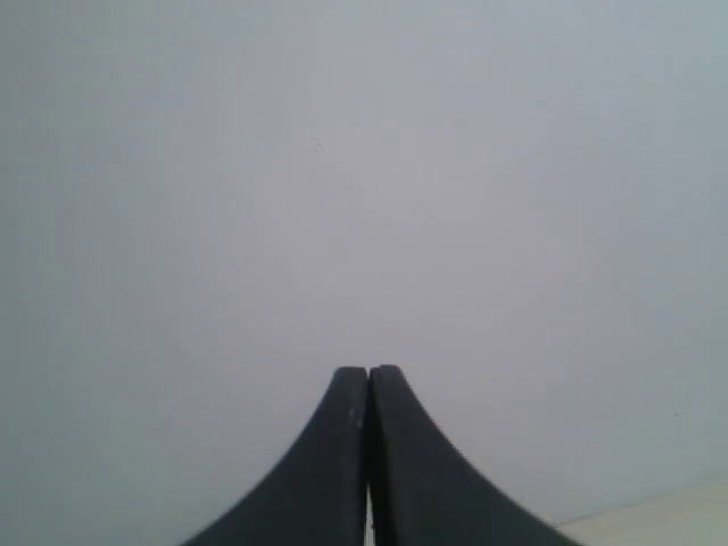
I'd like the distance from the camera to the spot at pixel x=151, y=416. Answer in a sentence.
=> From the viewpoint of this photo, the spot at pixel x=151, y=416 is 22.3 in away.
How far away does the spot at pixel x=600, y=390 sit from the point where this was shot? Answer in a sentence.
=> Relative to the camera, the spot at pixel x=600, y=390 sits at a depth of 22.5 in.
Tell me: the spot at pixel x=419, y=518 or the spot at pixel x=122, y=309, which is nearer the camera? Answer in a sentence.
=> Out of the spot at pixel x=419, y=518 and the spot at pixel x=122, y=309, closest to the camera is the spot at pixel x=419, y=518.
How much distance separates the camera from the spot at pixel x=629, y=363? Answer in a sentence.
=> The spot at pixel x=629, y=363 lies at roughly 22.4 in from the camera.
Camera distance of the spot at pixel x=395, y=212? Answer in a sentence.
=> The spot at pixel x=395, y=212 lies at roughly 21.4 in from the camera.
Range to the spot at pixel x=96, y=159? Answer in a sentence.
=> Measured from the camera, the spot at pixel x=96, y=159 is 20.8 in away.
